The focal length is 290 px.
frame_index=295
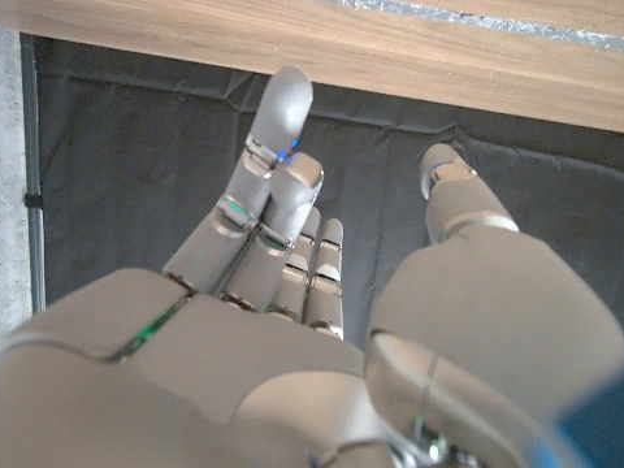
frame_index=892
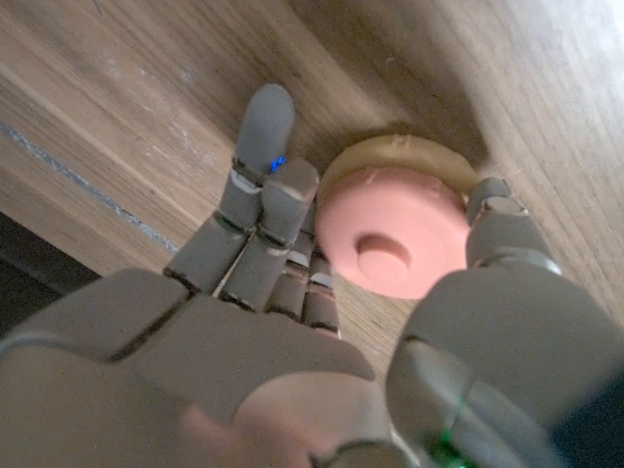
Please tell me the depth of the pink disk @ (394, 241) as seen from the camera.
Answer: About 5.1 in
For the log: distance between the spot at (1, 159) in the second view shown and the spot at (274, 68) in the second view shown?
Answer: About 13.8 in
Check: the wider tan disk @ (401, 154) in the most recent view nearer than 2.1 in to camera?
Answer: No
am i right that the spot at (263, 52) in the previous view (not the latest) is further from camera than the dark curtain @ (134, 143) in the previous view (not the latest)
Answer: No
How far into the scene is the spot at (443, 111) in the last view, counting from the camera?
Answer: About 5.1 in
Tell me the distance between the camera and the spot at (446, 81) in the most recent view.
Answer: About 4.8 in
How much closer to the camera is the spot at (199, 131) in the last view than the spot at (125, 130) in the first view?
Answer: 13.5 in
